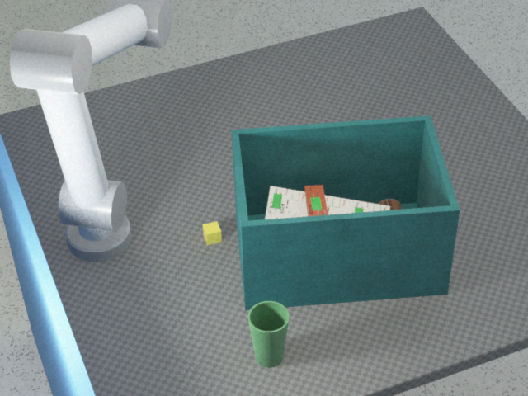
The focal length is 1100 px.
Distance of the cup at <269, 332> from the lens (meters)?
About 1.85 meters.
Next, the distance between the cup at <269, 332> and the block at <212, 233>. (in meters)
About 0.34 meters.
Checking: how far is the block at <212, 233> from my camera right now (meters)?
About 2.14 meters.
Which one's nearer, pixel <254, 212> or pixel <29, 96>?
Pixel <254, 212>.
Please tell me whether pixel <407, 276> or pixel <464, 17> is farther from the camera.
Pixel <464, 17>.
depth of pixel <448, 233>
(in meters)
About 1.94 meters.
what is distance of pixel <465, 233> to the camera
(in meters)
About 2.17 meters.
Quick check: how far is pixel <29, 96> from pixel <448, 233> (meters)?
About 2.16 meters.
